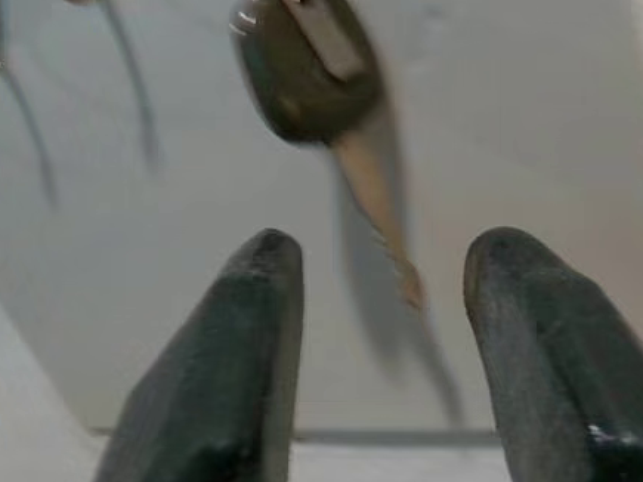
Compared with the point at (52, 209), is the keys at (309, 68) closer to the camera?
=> Yes.
